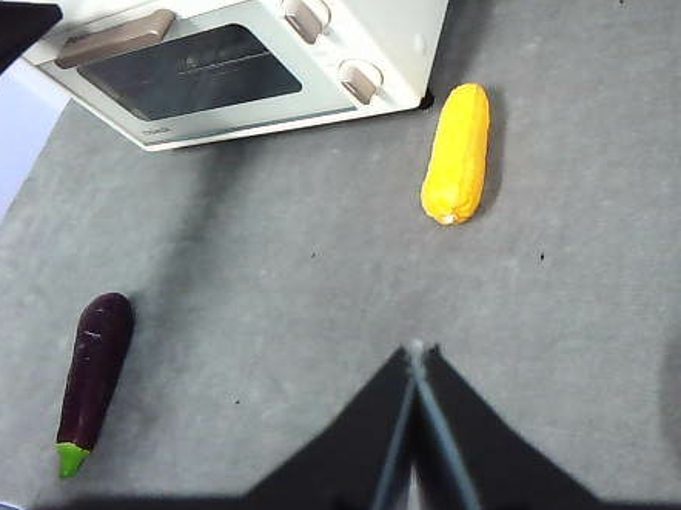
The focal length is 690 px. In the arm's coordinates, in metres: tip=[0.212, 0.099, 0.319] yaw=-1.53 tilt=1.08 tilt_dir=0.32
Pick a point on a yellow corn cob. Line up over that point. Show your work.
Yellow corn cob: pixel (456, 153)
Where the gripper would land: below the image
Gap right in the image: about -0.097 m
Gap up in the image: about 0.305 m
Image right, in the arm's axes = (cos(yaw), sin(yaw)) = (cos(-1.53), sin(-1.53)) = (0.041, -0.999)
Image up, in the arm's axes = (-sin(yaw), cos(yaw)) = (0.999, 0.041)
Move = gap right * image right + gap up * image up = -0.097 * (0.041, -0.999) + 0.305 * (0.999, 0.041) = (0.301, 0.109) m
Target = tip + move = (0.212, 0.099) + (0.301, 0.109) = (0.513, 0.208) m
Distance to move = sqrt(0.301^2 + 0.109^2) = 0.320 m
Lined up before moving (within 0.02 m)? 0.320 >= 0.02, so no
